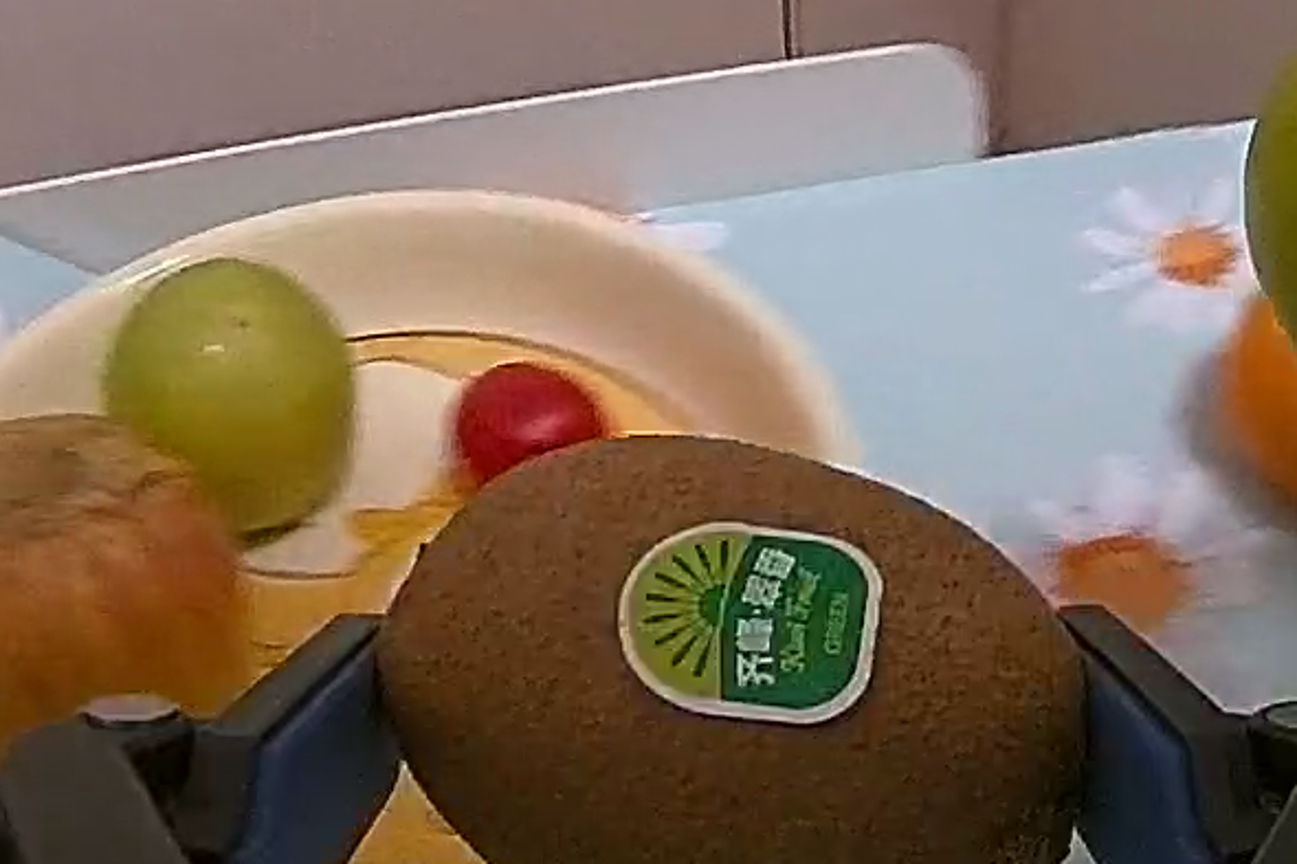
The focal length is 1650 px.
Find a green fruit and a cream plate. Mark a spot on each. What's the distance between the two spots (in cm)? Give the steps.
Green fruit: pixel (223, 363), depth ≈ 30.4 cm
Cream plate: pixel (442, 284), depth ≈ 36.7 cm
Difference in the image plane ≈ 3.5 cm
Depth difference = 36.7 − 30.4 = 6.3 cm
Straight-line distance = √(difference in the image plane² + depth difference²) = √(3.5² + 6.3²) = 7.2 cm
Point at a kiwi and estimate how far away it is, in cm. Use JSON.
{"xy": [748, 711], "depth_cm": 11.9}
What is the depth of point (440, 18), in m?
1.344
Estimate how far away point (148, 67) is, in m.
1.323
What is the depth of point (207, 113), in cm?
136.3
